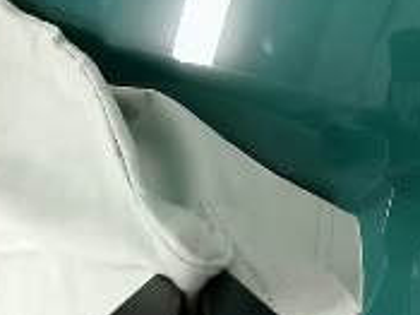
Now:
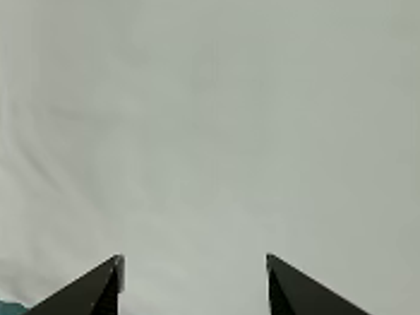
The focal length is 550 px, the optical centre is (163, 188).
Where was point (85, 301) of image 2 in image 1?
on the gripper
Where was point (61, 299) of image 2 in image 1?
on the gripper
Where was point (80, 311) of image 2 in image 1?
on the gripper
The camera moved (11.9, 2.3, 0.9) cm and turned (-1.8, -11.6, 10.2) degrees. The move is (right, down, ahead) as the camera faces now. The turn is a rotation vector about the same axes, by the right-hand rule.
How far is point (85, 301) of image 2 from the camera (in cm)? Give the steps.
Same point in image 1: it moves with the camera, so can't triangulate
Depth ≈ 13.2 cm
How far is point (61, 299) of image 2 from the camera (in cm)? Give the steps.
Same point in image 1: it moves with the camera, so can't triangulate
Depth ≈ 13.3 cm
